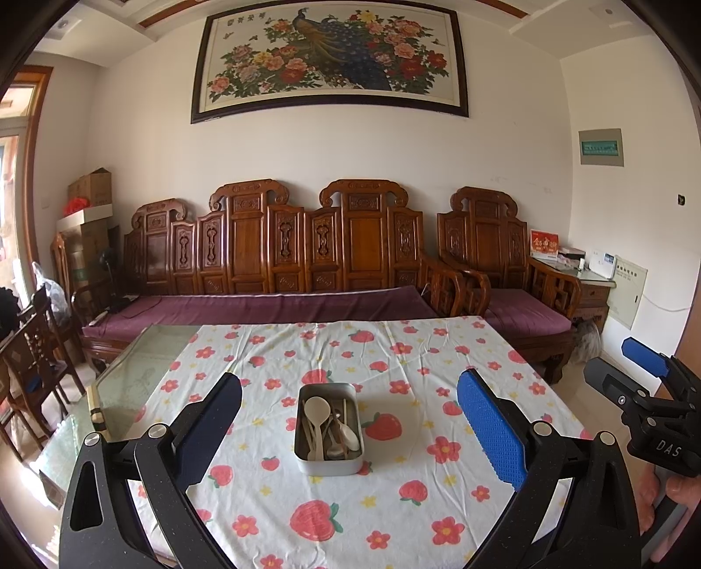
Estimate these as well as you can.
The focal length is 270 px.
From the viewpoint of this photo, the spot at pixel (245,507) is 1 foot away.
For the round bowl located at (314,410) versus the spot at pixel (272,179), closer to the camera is the round bowl located at (314,410).
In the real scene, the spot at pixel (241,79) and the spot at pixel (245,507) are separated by 7 feet, point to point.
